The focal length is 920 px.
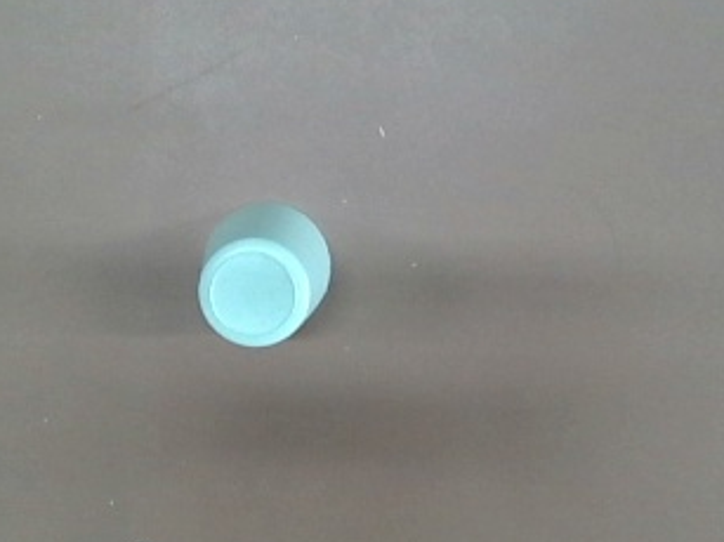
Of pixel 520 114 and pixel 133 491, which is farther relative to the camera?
pixel 133 491

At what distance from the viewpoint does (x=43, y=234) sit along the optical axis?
53.4 cm

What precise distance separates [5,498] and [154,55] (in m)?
0.289

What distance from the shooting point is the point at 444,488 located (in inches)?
22.28

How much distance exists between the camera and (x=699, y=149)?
1.745 ft

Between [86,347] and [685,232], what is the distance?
363mm

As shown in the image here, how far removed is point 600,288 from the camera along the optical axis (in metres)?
0.545

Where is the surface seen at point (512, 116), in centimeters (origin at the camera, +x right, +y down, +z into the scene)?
(8.6, -8.8, 52.7)

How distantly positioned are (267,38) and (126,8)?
0.082 meters

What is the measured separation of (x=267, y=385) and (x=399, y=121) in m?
0.176

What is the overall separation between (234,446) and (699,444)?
0.285m

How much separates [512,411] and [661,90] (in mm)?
207

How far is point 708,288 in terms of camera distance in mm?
546

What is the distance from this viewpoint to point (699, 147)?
1.744 ft

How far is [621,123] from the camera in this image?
528 millimetres

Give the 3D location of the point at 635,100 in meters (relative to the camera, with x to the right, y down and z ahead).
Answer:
(0.156, -0.098, 0.526)

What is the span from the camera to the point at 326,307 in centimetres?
54.4

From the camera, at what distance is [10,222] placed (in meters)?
0.532

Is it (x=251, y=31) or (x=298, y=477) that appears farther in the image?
(x=298, y=477)

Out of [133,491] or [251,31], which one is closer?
[251,31]

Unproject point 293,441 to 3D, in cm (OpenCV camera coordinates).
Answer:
(-4.2, 10.5, 55.9)
